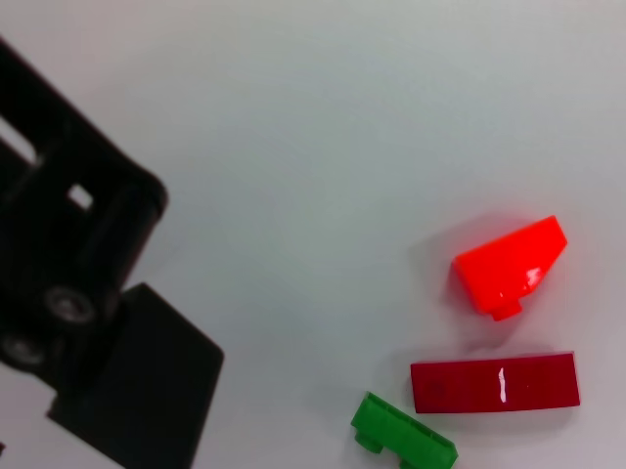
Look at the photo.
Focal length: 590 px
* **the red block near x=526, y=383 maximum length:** 4.7 cm.
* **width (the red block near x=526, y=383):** 1.5 cm.
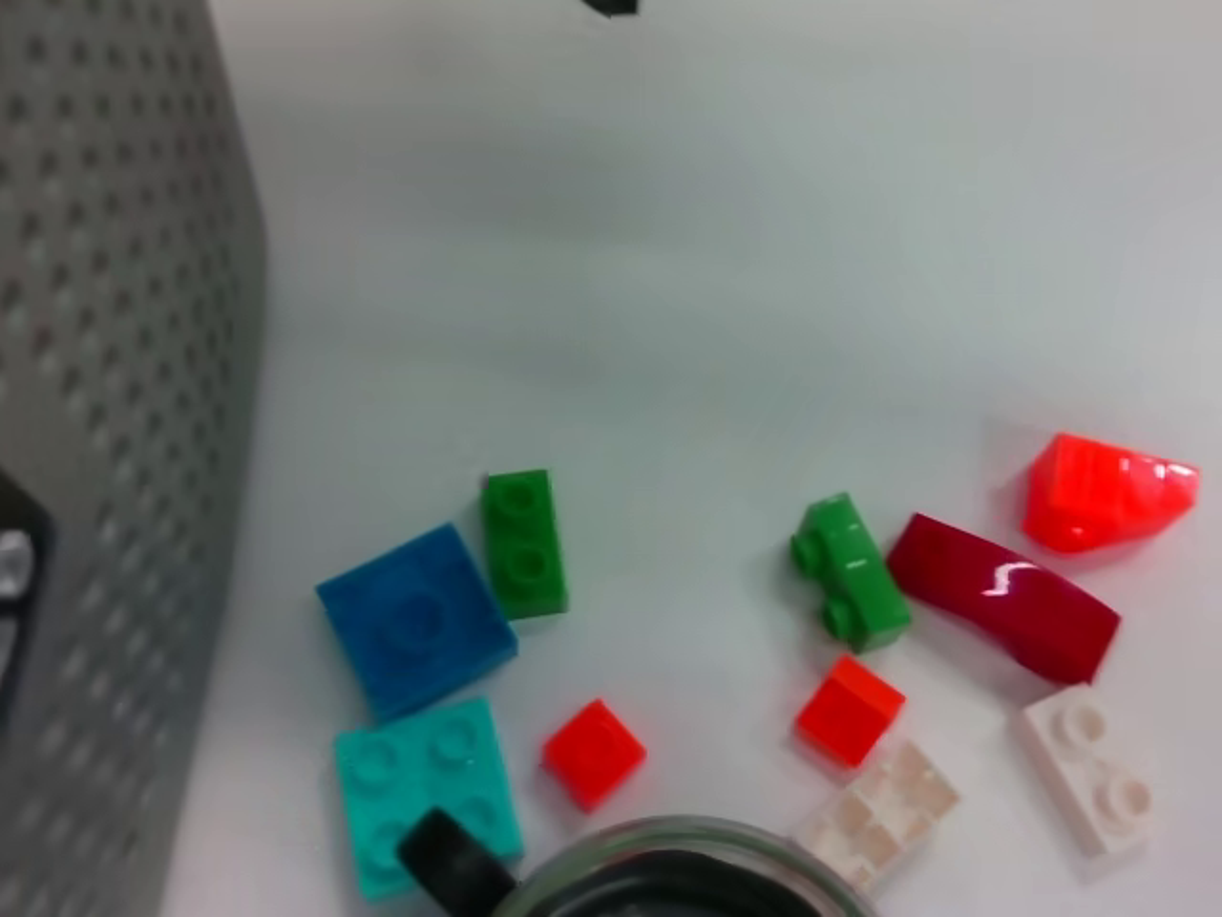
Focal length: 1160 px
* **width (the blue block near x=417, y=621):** 3.1 cm.
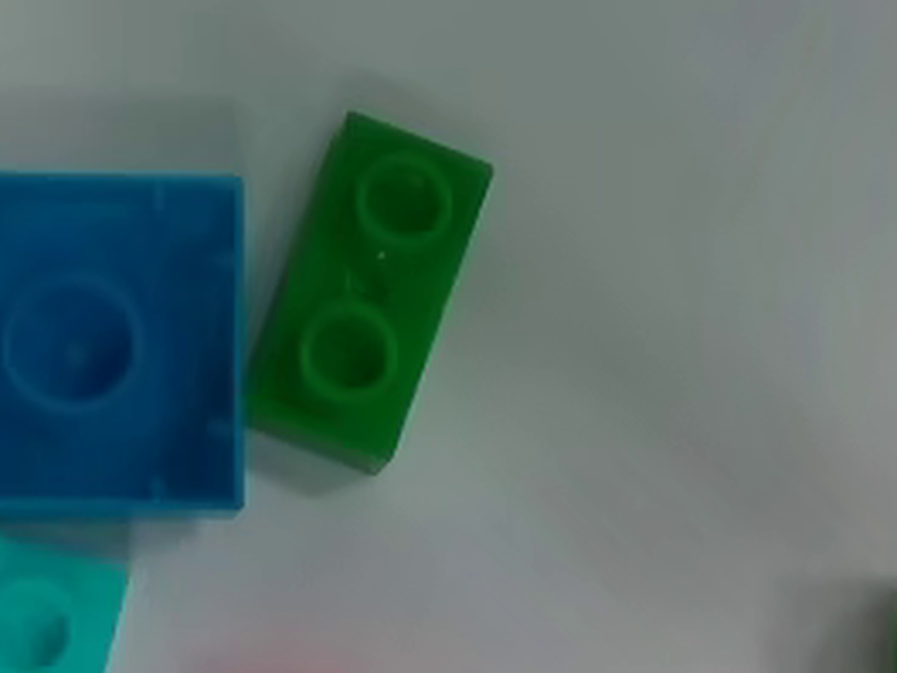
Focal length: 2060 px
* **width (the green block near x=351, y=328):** 1.5 cm.
